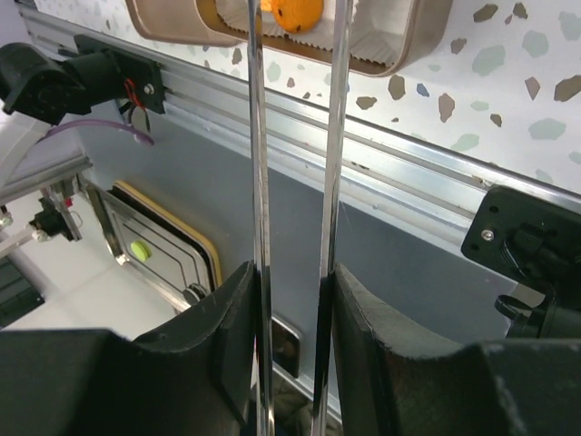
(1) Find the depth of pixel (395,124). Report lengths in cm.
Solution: approx. 29 cm
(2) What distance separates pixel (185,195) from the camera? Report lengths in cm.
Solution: approx. 58 cm
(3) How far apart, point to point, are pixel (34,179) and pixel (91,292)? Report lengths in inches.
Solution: approx. 89 in
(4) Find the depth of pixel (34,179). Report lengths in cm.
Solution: approx. 72 cm
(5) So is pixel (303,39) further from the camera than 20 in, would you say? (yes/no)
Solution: no
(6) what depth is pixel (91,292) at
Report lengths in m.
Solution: approx. 2.66 m
